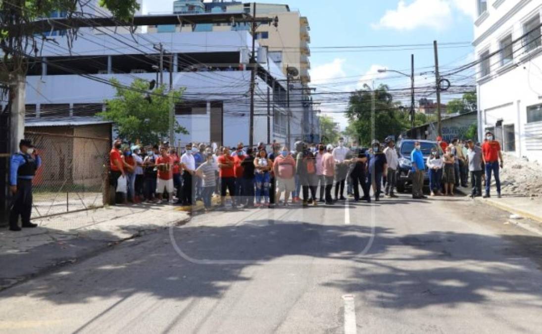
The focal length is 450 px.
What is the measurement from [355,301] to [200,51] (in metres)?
39.6

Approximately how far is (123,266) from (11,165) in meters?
4.00

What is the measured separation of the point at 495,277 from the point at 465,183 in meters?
13.4

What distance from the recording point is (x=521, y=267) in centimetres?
577

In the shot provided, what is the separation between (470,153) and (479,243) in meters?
7.40

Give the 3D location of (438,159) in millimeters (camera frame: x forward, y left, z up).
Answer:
(14898, -5537, 245)

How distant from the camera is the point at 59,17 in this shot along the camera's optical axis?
13.4 metres

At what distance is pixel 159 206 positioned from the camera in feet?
43.4

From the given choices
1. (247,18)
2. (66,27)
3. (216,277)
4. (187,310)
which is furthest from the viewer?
(247,18)

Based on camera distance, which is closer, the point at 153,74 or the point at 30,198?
the point at 30,198

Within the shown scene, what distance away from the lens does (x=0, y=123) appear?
950cm

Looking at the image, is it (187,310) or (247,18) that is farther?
(247,18)

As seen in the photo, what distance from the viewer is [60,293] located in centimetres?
526

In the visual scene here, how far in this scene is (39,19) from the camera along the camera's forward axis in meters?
10.4

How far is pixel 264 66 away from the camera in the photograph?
50594 mm

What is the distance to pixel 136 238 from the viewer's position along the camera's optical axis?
8.82 m

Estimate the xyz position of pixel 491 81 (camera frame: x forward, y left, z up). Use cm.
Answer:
(2219, -1082, 418)

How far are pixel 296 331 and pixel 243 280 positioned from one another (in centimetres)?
168

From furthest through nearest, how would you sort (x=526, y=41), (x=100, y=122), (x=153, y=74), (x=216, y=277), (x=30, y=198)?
(x=153, y=74), (x=100, y=122), (x=526, y=41), (x=30, y=198), (x=216, y=277)

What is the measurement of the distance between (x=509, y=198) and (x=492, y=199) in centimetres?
52

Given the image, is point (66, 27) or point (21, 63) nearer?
point (21, 63)

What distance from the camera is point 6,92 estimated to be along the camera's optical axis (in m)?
9.59

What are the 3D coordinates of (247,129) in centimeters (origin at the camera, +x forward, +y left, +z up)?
(4231, 223, 353)
